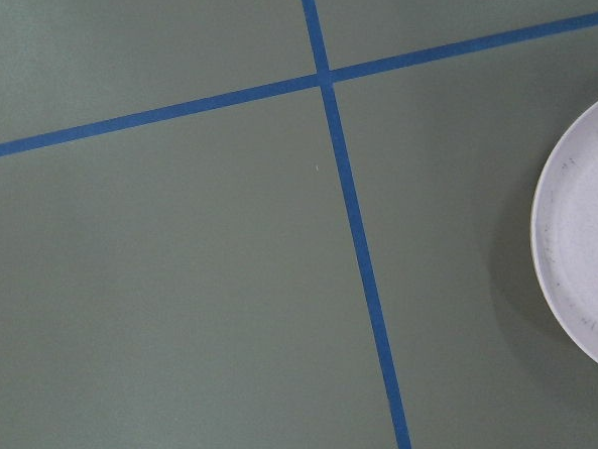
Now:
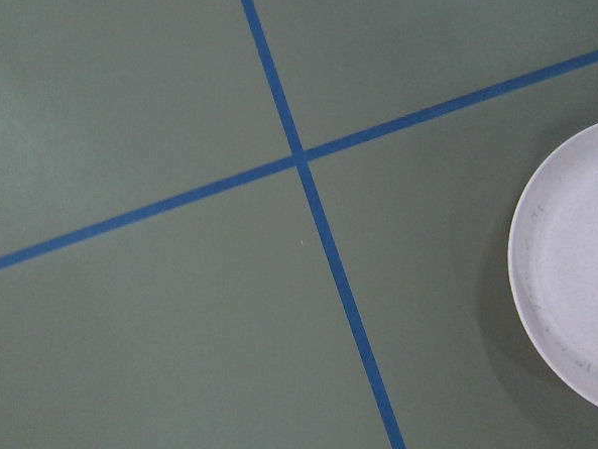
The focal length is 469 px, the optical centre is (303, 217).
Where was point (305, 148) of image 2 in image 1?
[331, 68]
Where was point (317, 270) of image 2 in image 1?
[329, 199]
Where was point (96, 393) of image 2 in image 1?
[87, 298]
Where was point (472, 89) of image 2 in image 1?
[519, 23]
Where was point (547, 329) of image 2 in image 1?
[558, 284]
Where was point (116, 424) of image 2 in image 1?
[106, 332]
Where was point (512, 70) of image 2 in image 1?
[565, 8]
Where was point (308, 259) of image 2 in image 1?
[321, 186]
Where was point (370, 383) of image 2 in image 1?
[371, 319]
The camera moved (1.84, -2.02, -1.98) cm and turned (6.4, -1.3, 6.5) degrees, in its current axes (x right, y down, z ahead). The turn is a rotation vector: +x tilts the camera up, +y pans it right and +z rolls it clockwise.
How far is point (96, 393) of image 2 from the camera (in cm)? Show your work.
Match in image 1: (87, 298)
Lens distortion: small
Without the rotation = (87, 298) rotated by (-6.4, 1.3, -6.5) degrees = (107, 376)
Parallax in y = 376 - 393 = -17 px
Pixels from centre = 376 - 217 = 159 px
Depth = (focal length * move down - pixels from centre * move ahead) / parallax = (469 * (-2.02) - 159 * (-1.98)) / (-17) = (-947.38 - (-314.82)) / (-17) = -632.56 / (-17) = 37.2 cm
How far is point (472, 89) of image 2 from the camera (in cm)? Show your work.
Match in image 1: (519, 23)
Lens distortion: small
Without the rotation = (519, 23) rotated by (-6.4, 1.3, -6.5) degrees = (503, 58)
Parallax in x = 503 - 472 = 31 px
Pixels from centre = 503 - 303 = 200 px
Depth = (focal length * move right - pixels from centre * move ahead) / parallax = (469 * 1.84 - 200 * (-1.98)) / 31 = (862.96 - (-396)) / 31 = 1258.96 / 31 = 40.6 cm
